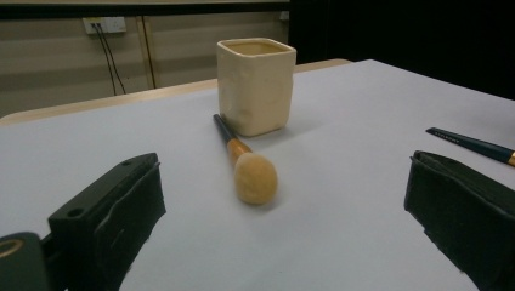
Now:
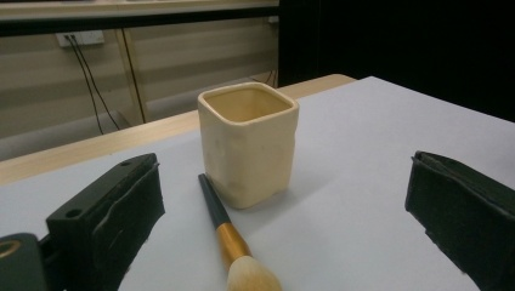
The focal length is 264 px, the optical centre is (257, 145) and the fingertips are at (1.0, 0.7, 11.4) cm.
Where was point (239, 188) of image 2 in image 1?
[247, 115]
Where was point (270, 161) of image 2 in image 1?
[272, 94]
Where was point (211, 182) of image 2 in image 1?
[224, 119]
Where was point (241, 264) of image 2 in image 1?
[245, 155]
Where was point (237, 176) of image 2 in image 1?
[246, 103]
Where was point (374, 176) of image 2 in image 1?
[362, 124]
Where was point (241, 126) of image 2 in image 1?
[250, 58]
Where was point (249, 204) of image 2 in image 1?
[254, 132]
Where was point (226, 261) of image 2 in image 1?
[234, 160]
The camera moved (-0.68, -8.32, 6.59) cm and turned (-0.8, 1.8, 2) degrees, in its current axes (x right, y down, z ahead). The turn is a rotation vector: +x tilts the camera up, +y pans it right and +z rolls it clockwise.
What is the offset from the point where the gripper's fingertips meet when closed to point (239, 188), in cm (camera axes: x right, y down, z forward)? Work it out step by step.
Match in image 1: (247, 115)
Lens distortion: small
Corrected for the turn = (247, 115) rotated by (0.8, -1.8, -2) degrees = (238, 112)
Disparity in y = 112 − 188 = -76 px
Pixels from centre = 112 − 145 = -33 px
Depth = (focal length × move down − pixels from centre × move ahead) ÷ disparity = (264 × (-8.32) − (-33) × 6.59) ÷ (-76) = (-2196.48 − (-217.47)) ÷ (-76) = -1979.01 ÷ (-76) = 26.0 cm
Right of the camera = (x − centre x) × depth ÷ focal length = (239 − 257) × 26.0 ÷ 264 = -1.8 cm
Down from the camera = (y − centre y) × depth ÷ focal length = (188 − 145) × 26.0 ÷ 264 = 4.2 cm
From the fingertips = (right, down, depth) − fingertips = (-1.8, 4.2, 26.0) − (1.0, 0.7, 11.4) = (-2.8, 3.5, 14.6) cm
Between the fingers? no
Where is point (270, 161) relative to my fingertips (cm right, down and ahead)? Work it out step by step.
Match in image 1: (272, 94)
Lens distortion: small
Corrected for the turn = (272, 94) rotated by (0.8, -1.8, -2) degrees = (262, 90)
Disparity in y = 90 − 161 = -71 px
Pixels from centre = 90 − 145 = -55 px
Depth = (focal length × move down − pixels from centre × move ahead) ÷ disparity = (264 × (-8.32) − (-55) × 6.59) ÷ (-71) = (-2196.48 − (-362.45)) ÷ (-71) = -1834.03 ÷ (-71) = 25.8 cm
Right of the camera = (x − centre x) × depth ÷ focal length = (270 − 257) × 25.8 ÷ 264 = 1.3 cm
Down from the camera = (y − centre y) × depth ÷ focal length = (161 − 145) × 25.8 ÷ 264 = 1.6 cm
From the fingertips = (right, down, depth) − fingertips = (1.3, 1.6, 25.8) − (1.0, 0.7, 11.4) = (0.3, 0.9, 14.4) cm
Between the fingers? no
